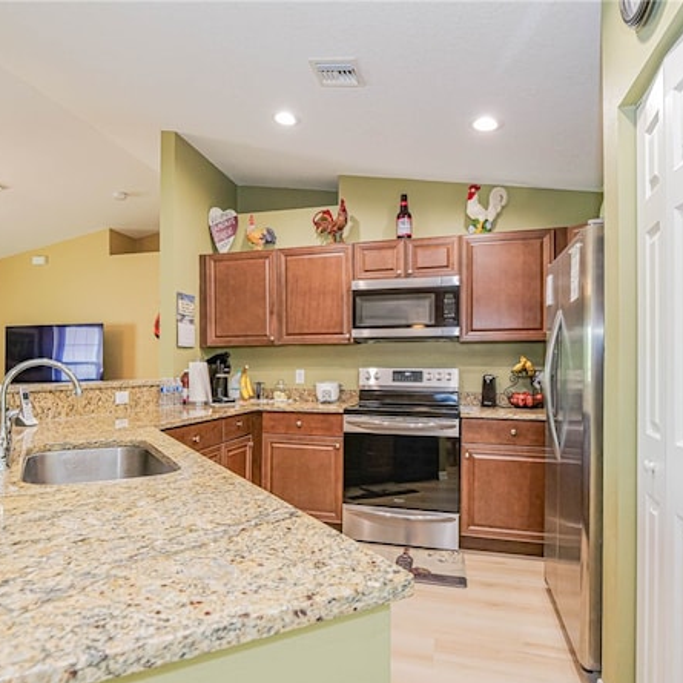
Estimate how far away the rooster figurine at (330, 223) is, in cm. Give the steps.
Opposite edges: (341, 198), (341, 242)
Real size ≈ 32.9 cm
Size in pixels = 242 - 198 = 44 px
Focal length ≈ 500 px
Depth = focal length × real size / size in pixels = 500 × 32.9 / 44 = 373.9 cm
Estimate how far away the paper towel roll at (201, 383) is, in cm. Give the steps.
Opposite edges: (196, 361), (201, 404)
Real size ≈ 31.4 cm
Size in pixels = √((201 - 196)² + (404 - 361)²) = 43 px
Depth = focal length × real size / size in pixels = 500 × 31.4 / 43 = 365.1 cm
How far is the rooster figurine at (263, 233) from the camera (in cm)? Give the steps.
Opposite edges: (253, 214), (253, 248)
Real size ≈ 26.9 cm
Size in pixels = 248 - 214 = 34 px
Depth = focal length × real size / size in pixels = 500 × 26.9 / 34 = 395.6 cm
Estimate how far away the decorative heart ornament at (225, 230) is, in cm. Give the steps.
Opposite edges: (220, 207), (220, 253)
Real size ≈ 36.4 cm
Size in pixels = 253 - 207 = 46 px
Depth = focal length × real size / size in pixels = 500 × 36.4 / 46 = 395.7 cm
